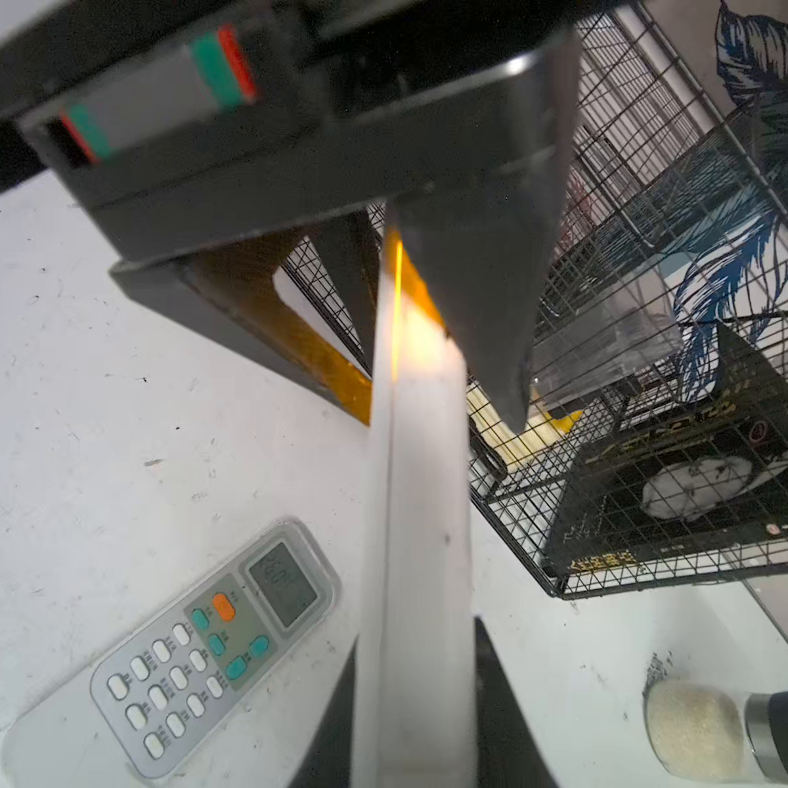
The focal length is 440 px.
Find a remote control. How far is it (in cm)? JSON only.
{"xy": [181, 671], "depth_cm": 19.6}
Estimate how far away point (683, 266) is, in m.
0.482
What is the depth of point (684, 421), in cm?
36.8
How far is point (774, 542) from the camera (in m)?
0.246
